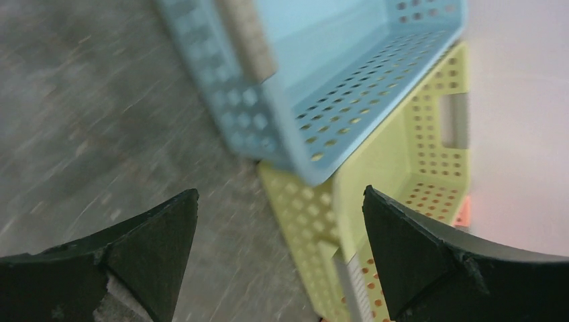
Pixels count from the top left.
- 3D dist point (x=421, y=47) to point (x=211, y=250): 26.9 centimeters
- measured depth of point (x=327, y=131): 19.4 centimeters
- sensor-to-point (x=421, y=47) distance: 28.4 centimeters
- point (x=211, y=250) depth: 21.0 centimeters
